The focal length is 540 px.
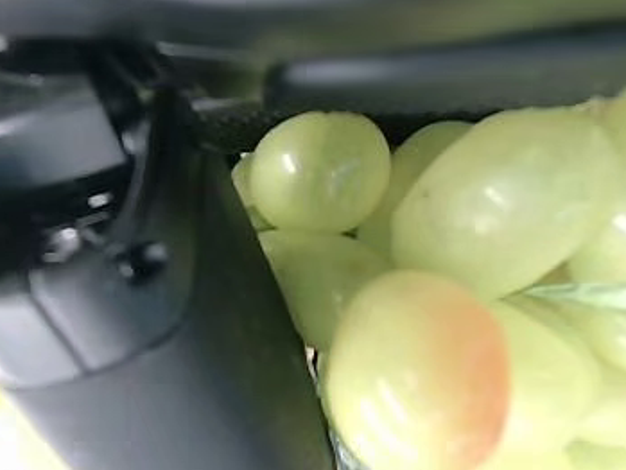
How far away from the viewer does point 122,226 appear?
0.054 m

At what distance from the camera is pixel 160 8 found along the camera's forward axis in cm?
4.9

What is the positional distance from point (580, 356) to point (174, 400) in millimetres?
70

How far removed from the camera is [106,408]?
0.060 meters

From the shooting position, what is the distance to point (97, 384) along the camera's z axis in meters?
0.058

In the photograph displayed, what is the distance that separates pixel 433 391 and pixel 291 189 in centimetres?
4.2

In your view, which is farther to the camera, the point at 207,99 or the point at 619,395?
the point at 619,395

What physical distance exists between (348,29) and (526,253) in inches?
1.77

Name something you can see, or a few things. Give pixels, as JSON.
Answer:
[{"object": "grapes", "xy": [521, 262]}]

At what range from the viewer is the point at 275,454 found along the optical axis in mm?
73

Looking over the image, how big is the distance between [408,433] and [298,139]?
0.048 metres

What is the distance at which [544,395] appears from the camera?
8.8cm

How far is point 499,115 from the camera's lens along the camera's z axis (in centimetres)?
8.0

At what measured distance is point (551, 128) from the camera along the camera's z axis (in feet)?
0.252

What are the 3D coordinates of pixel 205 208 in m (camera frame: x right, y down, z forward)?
(-0.012, -0.003, 0.062)

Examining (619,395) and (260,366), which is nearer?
(260,366)

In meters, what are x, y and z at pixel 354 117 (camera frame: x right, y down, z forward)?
(0.006, -0.017, 0.083)
